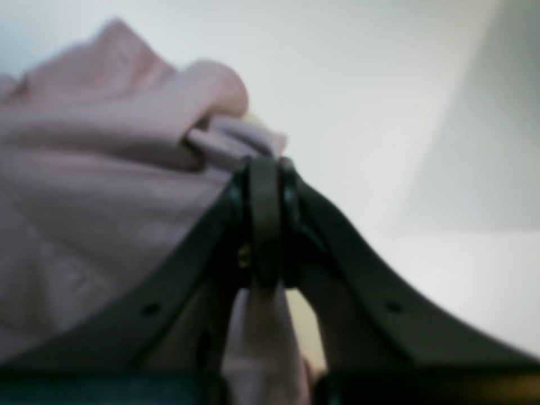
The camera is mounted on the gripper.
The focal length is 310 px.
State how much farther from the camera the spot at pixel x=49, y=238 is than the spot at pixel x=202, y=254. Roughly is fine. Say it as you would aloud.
seventy-eight millimetres

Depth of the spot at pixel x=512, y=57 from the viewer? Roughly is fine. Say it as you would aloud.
two hundred five millimetres

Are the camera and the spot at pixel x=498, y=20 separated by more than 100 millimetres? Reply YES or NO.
YES

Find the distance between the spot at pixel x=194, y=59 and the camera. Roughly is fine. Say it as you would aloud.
one hundred eighty-three millimetres

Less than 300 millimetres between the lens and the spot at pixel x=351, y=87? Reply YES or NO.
YES

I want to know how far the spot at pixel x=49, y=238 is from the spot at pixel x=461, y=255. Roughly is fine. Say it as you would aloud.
two hundred thirty-two millimetres

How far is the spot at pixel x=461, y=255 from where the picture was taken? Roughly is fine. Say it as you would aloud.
one hundred ninety-one millimetres

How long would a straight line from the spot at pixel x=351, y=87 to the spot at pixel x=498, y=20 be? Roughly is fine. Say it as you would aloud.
one hundred eighteen millimetres

